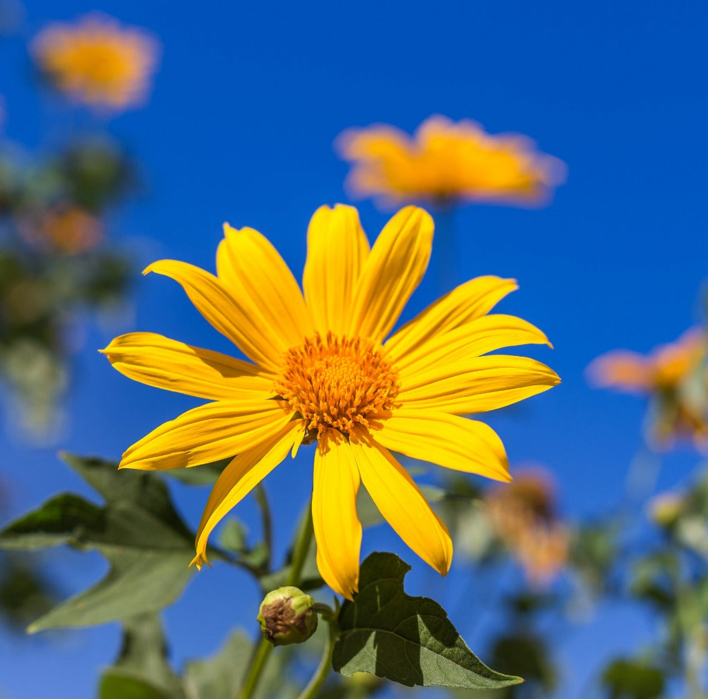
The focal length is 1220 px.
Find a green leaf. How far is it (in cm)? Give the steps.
Pixel: (406, 635)
Edge pixels: (346, 601), (506, 686)
Size in pixels = √((506 - 346)² + (686 - 601)²) = 181 px
Real size ≈ 3.6 cm
Depth = focal length · real size / size in pixels = 1220 · 3.6 / 181 = 24.3 cm
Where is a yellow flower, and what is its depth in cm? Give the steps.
Pixel: (337, 378)
Edge pixels: (110, 360), (553, 385)
Size in pixels = √((553 - 110)² + (385 - 360)²) = 444 px
Real size ≈ 10.4 cm
Depth = focal length · real size / size in pixels = 1220 · 10.4 / 444 = 28.6 cm
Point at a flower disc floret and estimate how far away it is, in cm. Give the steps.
Pixel: (337, 383)
Edge pixels: (281, 379), (399, 387)
Size in pixels = √((399 - 281)² + (387 - 379)²) = 118 px
Real size ≈ 2.8 cm
Depth = focal length · real size / size in pixels = 1220 · 2.8 / 118 = 28.9 cm
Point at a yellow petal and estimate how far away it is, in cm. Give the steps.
Pixel: (185, 367)
Edge pixels: (101, 350), (272, 388)
Size in pixels = √((272 - 101)² + (388 - 350)²) = 175 px
Real size ≈ 4.0 cm
Depth = focal length · real size / size in pixels = 1220 · 4.0 / 175 = 27.9 cm
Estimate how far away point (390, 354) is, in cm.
30.5
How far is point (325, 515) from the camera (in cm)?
25.4
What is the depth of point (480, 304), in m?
0.290
